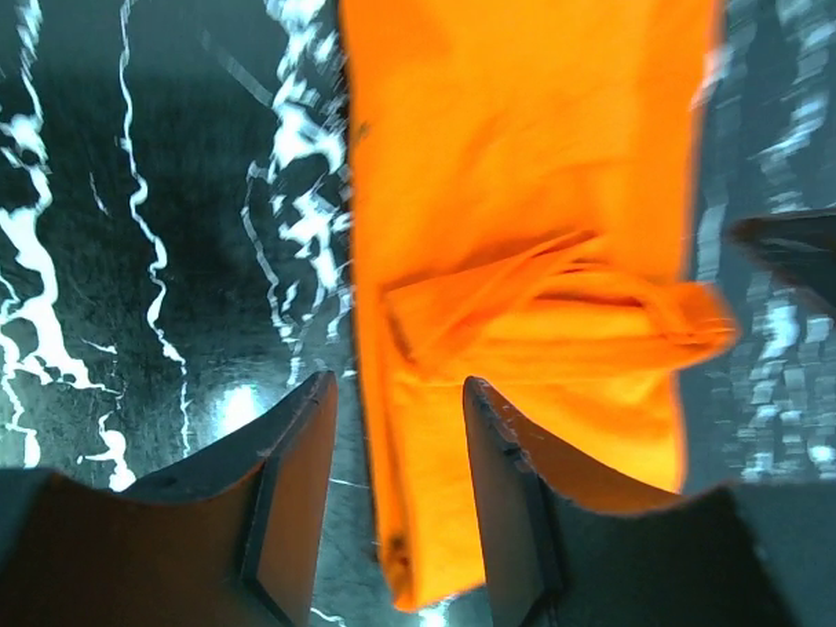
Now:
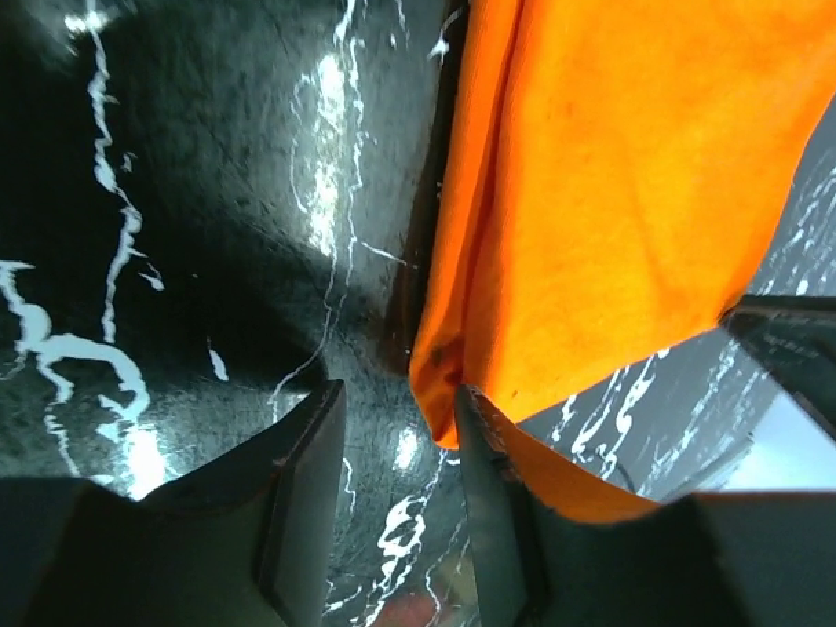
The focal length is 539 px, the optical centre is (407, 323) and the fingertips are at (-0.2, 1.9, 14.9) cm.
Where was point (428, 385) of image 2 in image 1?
[391, 565]
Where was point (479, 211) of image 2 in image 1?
[392, 452]
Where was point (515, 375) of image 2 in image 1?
[438, 556]
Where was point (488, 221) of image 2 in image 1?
[397, 457]
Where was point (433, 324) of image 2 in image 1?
[385, 522]
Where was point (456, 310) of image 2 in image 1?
[397, 513]
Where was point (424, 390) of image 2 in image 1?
[389, 569]
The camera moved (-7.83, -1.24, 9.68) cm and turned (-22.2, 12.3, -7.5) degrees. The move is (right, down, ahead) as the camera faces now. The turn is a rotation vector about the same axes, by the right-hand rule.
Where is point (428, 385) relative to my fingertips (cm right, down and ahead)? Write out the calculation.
In image 1: (391, 565)
Lens distortion: small
Corrected for the turn = (391, 565) rotated by (22.2, -12.3, 7.5) degrees = (261, 334)
Shift in x = 261 - 428 = -167 px
Pixels from centre = 261 - 407 = -146 px
Depth = (focal length × move right - pixels from centre × move ahead) / shift = (539 × (-7.83) - (-146) × 9.68) / (-167) = (-4220.37 - (-1413.28)) / (-167) = -2807.09 / (-167) = 16.8 cm
Right of the camera = (x - centre x) × depth / focal length = (428 - 407) × 16.8 / 539 = 0.7 cm
Down from the camera = (y - centre y) × depth / focal length = (385 - 323) × 16.8 / 539 = 1.9 cm
Offset = (right, down, depth) - fingertips = (0.7, 1.9, 16.8) - (-0.2, 1.9, 14.9) = (0.9, 0.0, 1.9) cm
Would the fingertips close on that exact spot? maybe
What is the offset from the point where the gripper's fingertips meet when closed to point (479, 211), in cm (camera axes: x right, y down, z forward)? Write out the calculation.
In image 1: (392, 452)
Lens distortion: small
Corrected for the turn = (392, 452) rotated by (22.2, -12.3, 7.5) degrees = (270, 230)
Shift in x = 270 - 479 = -209 px
Pixels from centre = 270 - 407 = -137 px
Depth = (focal length × move right - pixels from centre × move ahead) / shift = (539 × (-7.83) - (-137) × 9.68) / (-209) = (-4220.37 - (-1326.16)) / (-209) = -2894.21 / (-209) = 13.8 cm
Right of the camera = (x - centre x) × depth / focal length = (479 - 407) × 13.8 / 539 = 1.8 cm
Down from the camera = (y - centre y) × depth / focal length = (211 - 323) × 13.8 / 539 = -2.9 cm
Offset = (right, down, depth) - fingertips = (1.8, -2.9, 13.8) - (-0.2, 1.9, 14.9) = (2.0, -4.8, -1.1) cm
Would the fingertips close on that exact spot? no
